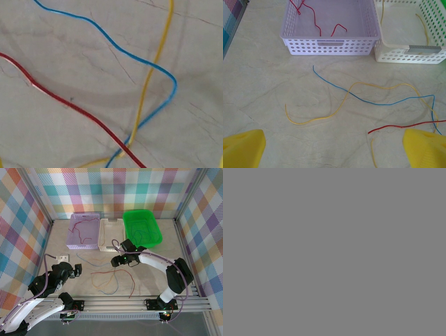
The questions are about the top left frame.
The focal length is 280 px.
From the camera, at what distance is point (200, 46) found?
163 mm

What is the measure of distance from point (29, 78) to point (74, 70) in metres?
0.041

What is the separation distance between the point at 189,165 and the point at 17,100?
0.138 m

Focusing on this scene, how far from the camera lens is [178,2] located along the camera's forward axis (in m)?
0.165

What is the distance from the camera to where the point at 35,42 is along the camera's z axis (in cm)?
21.1

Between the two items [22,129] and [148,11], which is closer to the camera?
[148,11]

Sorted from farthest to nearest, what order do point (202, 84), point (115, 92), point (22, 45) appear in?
point (22, 45), point (115, 92), point (202, 84)

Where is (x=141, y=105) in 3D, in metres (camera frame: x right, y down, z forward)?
(0.019, 0.013, 0.180)

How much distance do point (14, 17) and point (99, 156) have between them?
127 millimetres

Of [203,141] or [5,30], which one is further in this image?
[5,30]

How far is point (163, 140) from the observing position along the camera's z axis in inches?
6.97

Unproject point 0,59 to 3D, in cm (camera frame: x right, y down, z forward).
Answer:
(-9.3, -2.1, 22.7)

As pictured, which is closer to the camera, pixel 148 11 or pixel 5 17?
pixel 148 11

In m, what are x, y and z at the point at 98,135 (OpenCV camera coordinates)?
(-0.009, 0.035, 0.196)

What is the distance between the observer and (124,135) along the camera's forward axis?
18.7 cm

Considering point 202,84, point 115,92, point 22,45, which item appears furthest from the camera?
point 22,45

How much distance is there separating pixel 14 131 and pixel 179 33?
150 mm

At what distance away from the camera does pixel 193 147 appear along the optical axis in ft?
0.558

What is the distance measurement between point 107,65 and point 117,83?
1.4cm

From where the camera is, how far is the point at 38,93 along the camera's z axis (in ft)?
0.701

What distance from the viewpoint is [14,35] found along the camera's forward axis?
0.218 metres

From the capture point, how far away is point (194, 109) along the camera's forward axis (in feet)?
0.550
